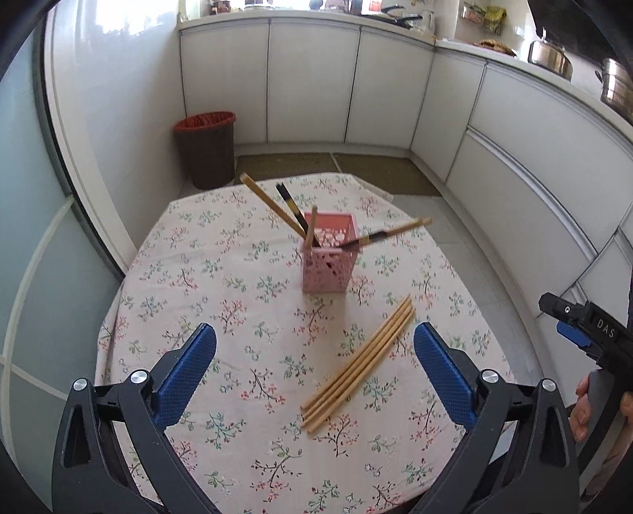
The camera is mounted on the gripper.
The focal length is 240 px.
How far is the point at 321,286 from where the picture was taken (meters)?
0.354
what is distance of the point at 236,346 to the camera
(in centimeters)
29.8
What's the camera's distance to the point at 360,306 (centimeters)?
35.7
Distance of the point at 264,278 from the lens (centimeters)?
37.6
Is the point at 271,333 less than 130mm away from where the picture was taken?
No
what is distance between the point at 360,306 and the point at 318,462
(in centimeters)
23.0
